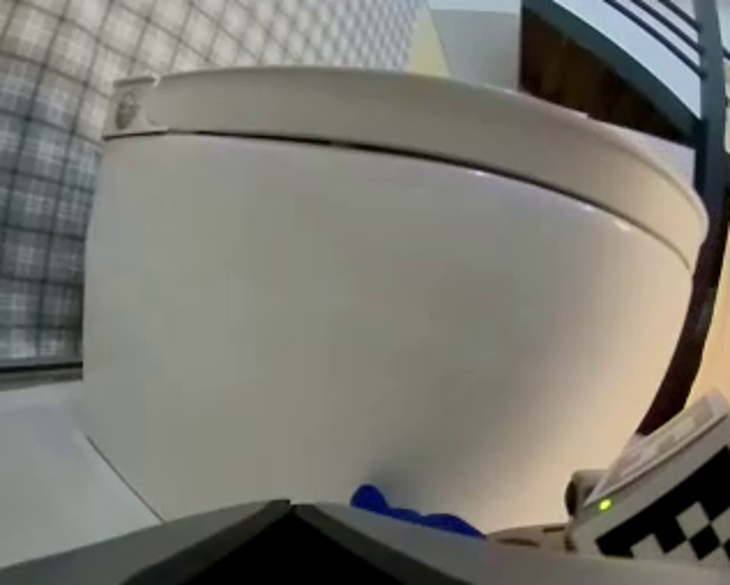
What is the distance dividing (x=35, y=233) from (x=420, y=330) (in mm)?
555

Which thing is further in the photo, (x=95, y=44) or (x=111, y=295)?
(x=95, y=44)

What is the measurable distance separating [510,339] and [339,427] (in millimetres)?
131

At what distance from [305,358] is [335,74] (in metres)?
0.21

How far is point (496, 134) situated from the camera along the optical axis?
0.687 feet

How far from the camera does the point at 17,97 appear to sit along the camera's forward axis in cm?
30.2

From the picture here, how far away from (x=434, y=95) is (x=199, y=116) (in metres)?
0.20

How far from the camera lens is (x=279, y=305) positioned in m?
0.26

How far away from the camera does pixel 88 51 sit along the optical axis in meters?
0.38

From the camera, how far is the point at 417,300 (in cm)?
22.8

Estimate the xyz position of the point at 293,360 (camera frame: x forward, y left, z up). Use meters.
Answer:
(0.256, 0.053, -0.051)

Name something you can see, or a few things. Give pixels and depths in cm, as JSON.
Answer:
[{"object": "toilet", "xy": [394, 286], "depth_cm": 23.2}]

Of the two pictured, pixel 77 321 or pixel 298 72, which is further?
pixel 77 321

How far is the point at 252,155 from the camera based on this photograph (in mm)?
264

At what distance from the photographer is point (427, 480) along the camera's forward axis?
226 millimetres

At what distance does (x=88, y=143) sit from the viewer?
421 mm

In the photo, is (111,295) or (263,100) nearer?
(263,100)

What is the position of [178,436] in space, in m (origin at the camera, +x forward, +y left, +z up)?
(0.298, 0.185, -0.147)
